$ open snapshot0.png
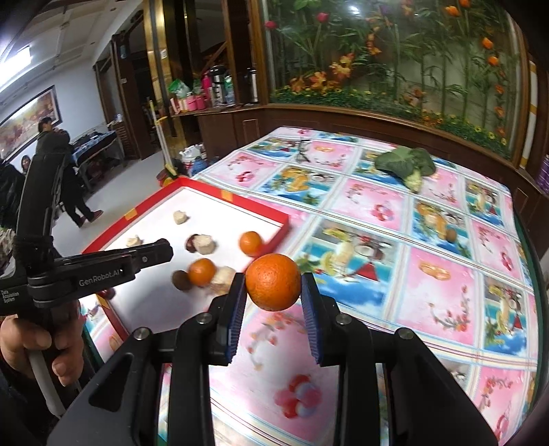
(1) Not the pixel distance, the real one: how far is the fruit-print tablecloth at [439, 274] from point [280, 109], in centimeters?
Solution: 132.7
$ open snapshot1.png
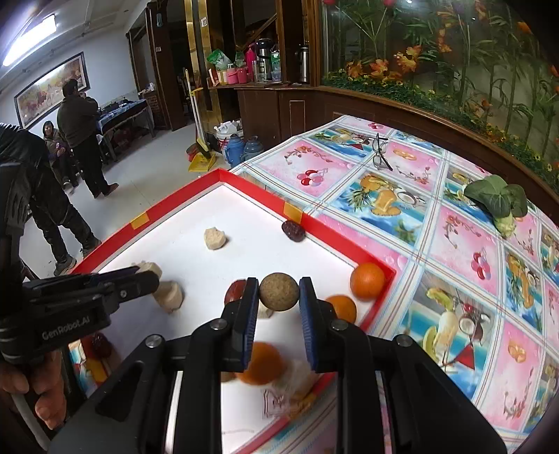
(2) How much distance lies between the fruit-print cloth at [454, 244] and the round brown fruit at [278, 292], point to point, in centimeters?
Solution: 24.2
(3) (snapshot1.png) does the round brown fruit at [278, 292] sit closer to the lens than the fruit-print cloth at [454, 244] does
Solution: yes
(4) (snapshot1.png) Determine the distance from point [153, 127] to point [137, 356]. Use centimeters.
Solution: 380.6
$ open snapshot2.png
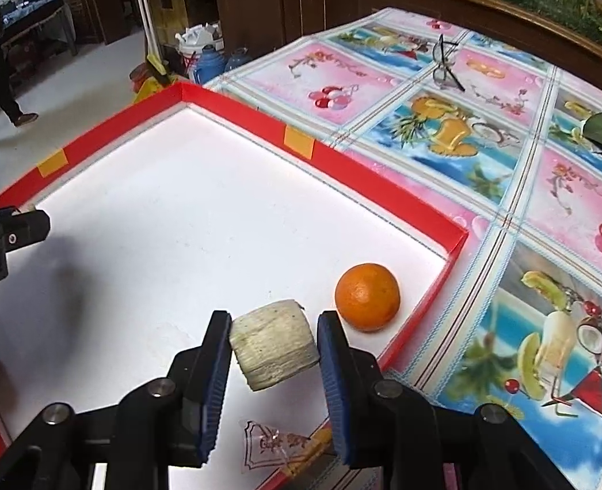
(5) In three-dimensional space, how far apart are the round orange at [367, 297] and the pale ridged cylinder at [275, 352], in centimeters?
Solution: 5.9
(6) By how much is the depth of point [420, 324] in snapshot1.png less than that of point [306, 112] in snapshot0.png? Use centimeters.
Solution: 100.9
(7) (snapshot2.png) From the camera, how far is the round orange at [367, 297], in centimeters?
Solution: 15.0
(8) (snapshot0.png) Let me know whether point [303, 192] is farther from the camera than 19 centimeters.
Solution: yes
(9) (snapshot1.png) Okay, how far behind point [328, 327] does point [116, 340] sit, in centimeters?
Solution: 6.3
